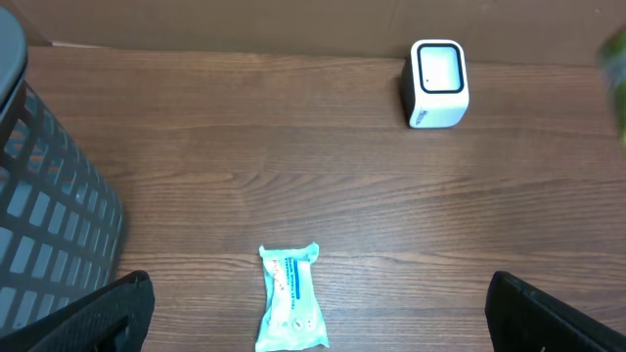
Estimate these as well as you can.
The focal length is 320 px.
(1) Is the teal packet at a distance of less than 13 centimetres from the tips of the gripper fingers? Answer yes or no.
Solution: no
